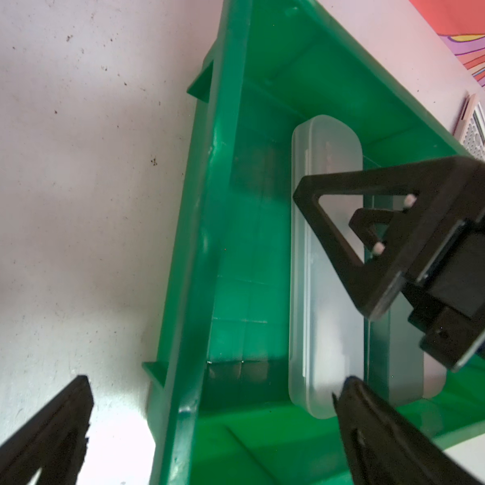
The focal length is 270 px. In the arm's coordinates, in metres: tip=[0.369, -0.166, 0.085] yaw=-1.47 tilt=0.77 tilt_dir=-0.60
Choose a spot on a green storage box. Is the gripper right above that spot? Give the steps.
Green storage box: at (287, 69)
Spot straight below the gripper: (199, 381)
Error right in the image: about 0.083 m
Error up in the image: about 0.166 m
Image right, in the arm's axes = (cos(yaw), sin(yaw)) = (cos(-1.47), sin(-1.47)) = (0.101, -0.995)
Image up, in the arm's axes = (-sin(yaw), cos(yaw)) = (0.995, 0.101)
Move = error right * image right + error up * image up = 0.083 * (0.101, -0.995) + 0.166 * (0.995, 0.101) = (0.174, -0.066) m
Target = tip + move = (0.369, -0.166) + (0.174, -0.066) = (0.543, -0.232) m
Distance to move = sqrt(0.174^2 + (-0.066)^2) = 0.186 m
Lined up (within 0.02 m)? 0.186 >= 0.02, so no
